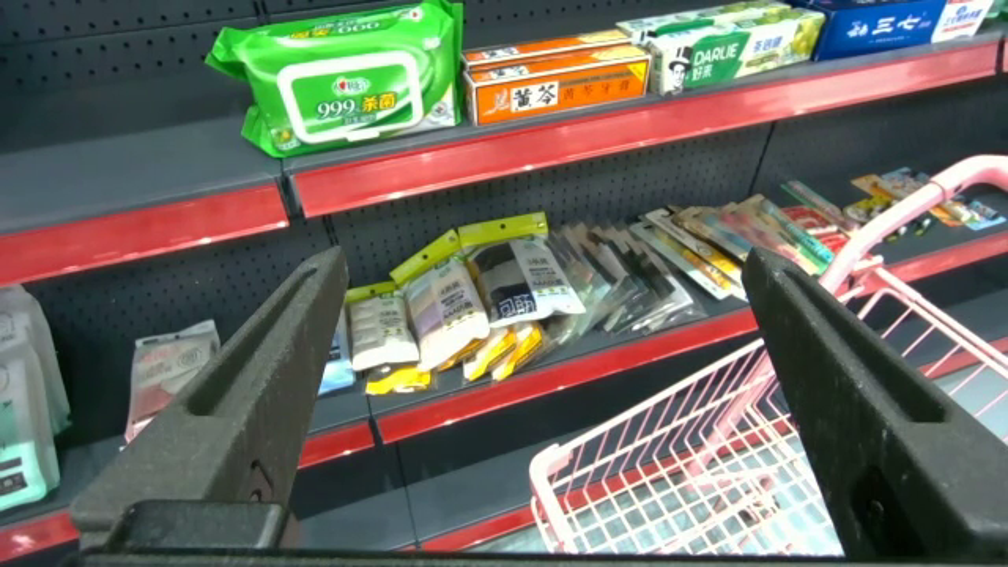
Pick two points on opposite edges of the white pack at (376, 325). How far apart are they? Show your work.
True span ≈ 8.6 cm
Endpoints: (350, 330), (406, 321)
Span in the image = √((406 - 350)² + (330 - 321)²) = 57 px
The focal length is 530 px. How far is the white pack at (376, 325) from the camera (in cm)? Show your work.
Distance = focal length × true span / span in the image = 530 × 8.6 / 57 = 80.0 cm
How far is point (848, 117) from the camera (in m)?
1.050
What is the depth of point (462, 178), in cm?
50.0
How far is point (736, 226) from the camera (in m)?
1.014
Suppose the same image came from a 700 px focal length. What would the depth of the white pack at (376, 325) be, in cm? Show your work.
Distance = focal length × true span / span in the image = 700 × 8.6 / 57 = 105.6 cm
